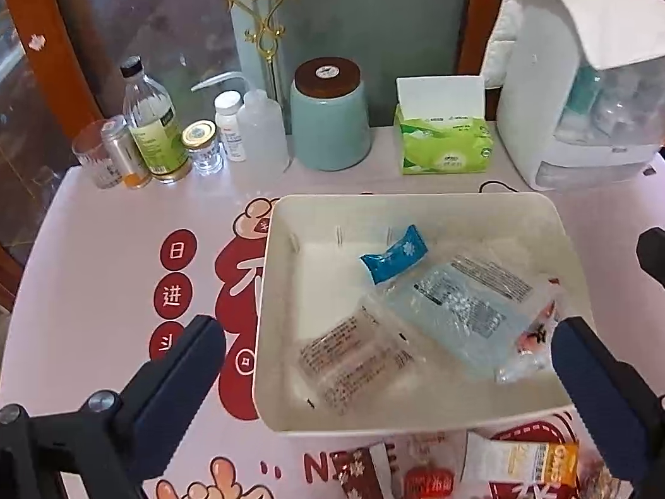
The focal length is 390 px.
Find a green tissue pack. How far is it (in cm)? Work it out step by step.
Pixel: (444, 133)
Endpoints: (442, 76), (446, 173)
Span in the image = √((446 - 442)² + (173 - 76)²) = 97 px
Actual span ≈ 13.8 cm
Depth = focal length × actual span / span in the image = 390 × 13.8 / 97 = 55.5 cm
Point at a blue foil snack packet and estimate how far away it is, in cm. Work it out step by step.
Pixel: (409, 250)
Endpoints: (370, 272), (422, 239)
Span in the image = √((422 - 370)² + (272 - 239)²) = 62 px
Actual span ≈ 7.2 cm
Depth = focal length × actual span / span in the image = 390 × 7.2 / 62 = 45.3 cm
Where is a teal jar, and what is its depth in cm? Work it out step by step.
Pixel: (331, 133)
Endpoints: (322, 57), (336, 170)
Span in the image = √((336 - 322)² + (170 - 57)²) = 114 px
Actual span ≈ 15.9 cm
Depth = focal length × actual span / span in the image = 390 × 15.9 / 114 = 54.4 cm
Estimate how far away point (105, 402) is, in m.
0.060
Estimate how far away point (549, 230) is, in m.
0.423
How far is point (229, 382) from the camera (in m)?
0.362
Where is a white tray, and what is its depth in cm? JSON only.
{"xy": [317, 278], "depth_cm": 44.6}
